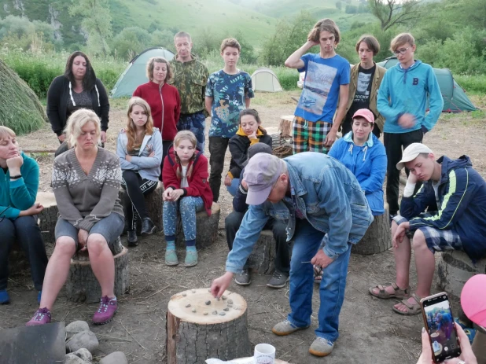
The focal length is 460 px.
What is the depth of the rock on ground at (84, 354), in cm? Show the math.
Endpoints: (75, 351), (91, 362)
Physical span ≈ 12.3 cm
Apparent span = √((91 - 75)² + (362 - 351)²) = 19 px
Depth = focal length · physical span / apparent span = 460 · 12.3 / 19 = 297.8 cm
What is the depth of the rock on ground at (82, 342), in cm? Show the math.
Endpoints: (65, 342), (99, 342)
Physical span ≈ 21.9 cm
Apparent span = 99 - 65 = 34 px
Depth = focal length · physical span / apparent span = 460 · 21.9 / 34 = 296.3 cm
